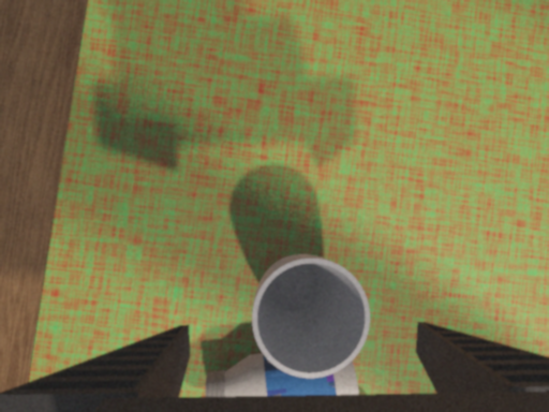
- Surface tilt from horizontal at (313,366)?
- about 89°
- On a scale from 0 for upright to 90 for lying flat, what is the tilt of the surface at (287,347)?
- about 5°
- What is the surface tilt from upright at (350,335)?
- about 2°
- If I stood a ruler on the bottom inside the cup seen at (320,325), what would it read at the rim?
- about 8.4 cm
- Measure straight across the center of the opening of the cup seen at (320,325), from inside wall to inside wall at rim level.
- about 6.0 cm
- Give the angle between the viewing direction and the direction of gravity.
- about 4°
